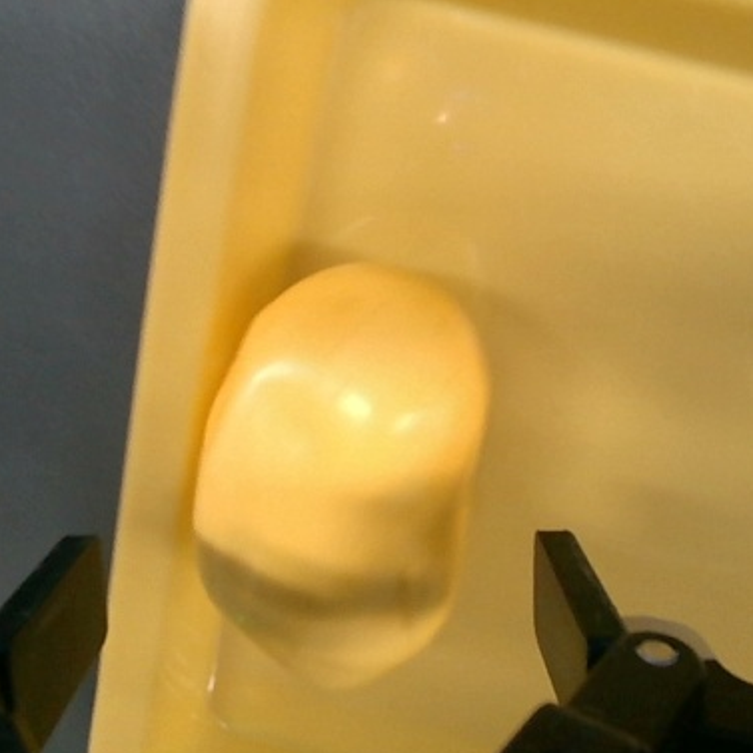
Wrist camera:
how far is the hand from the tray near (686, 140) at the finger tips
12.4 centimetres.
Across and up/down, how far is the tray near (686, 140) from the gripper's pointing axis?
7.9 centimetres to the right / 9.5 centimetres up.
